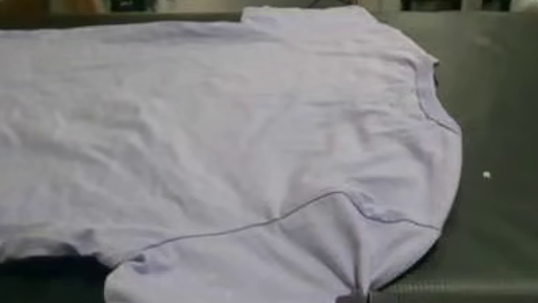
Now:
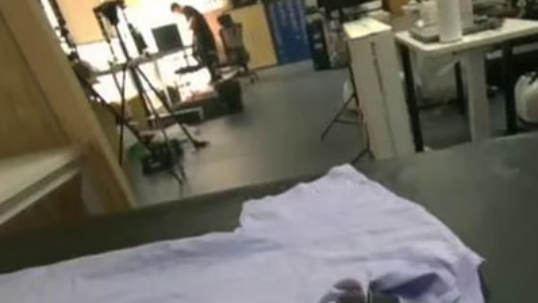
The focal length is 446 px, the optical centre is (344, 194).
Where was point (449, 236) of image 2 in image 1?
[416, 75]
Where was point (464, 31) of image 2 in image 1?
out of view
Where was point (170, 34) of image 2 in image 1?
out of view
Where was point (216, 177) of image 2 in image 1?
hidden
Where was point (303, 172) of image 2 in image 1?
hidden
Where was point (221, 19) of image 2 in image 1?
out of view
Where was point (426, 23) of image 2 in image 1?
out of view
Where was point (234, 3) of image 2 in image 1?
out of view
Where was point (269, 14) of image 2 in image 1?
out of view
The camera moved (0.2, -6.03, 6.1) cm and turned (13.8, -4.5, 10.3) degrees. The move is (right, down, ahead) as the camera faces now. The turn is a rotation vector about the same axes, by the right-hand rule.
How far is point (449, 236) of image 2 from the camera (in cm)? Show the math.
Match in image 1: (416, 75)
Lens distortion: small
Without the rotation = (416, 75) rotated by (-13.8, 4.5, -10.3) degrees = (436, 170)
Shift in y = 170 - 236 = -66 px
Pixels from centre = 170 - 194 = -24 px
Depth = (focal length * move down - pixels from centre * move ahead) / shift = (446 * (-6.03) - (-24) * 6.1) / (-66) = (-2689.38 - (-146.4)) / (-66) = -2542.98 / (-66) = 38.5 cm
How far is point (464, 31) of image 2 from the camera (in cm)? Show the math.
Match in image 1: out of view, so can't triangulate
Depth: about 131.7 cm
